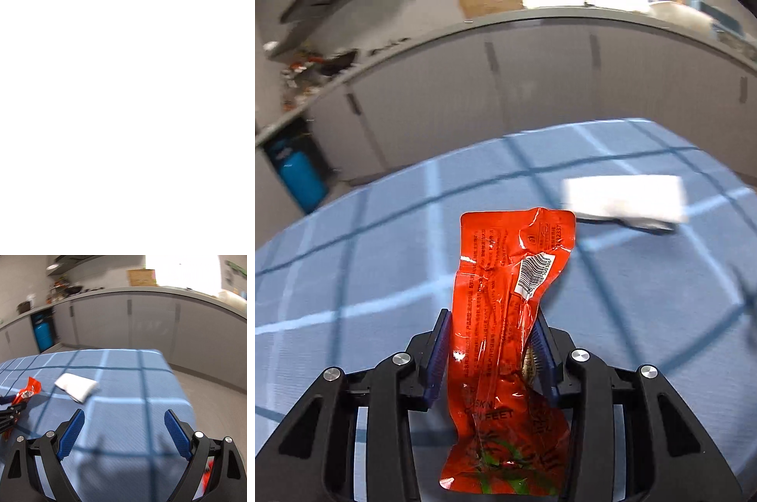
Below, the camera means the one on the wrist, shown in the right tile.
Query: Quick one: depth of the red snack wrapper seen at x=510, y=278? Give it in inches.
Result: 4.6 in
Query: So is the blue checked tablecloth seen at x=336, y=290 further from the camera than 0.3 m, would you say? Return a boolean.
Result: false
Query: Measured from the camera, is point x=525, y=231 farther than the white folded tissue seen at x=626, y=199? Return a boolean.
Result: false
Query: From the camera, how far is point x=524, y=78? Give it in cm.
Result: 81.7 cm
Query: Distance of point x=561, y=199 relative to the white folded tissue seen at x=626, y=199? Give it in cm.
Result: 5.9 cm
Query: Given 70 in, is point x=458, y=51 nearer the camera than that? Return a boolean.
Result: true
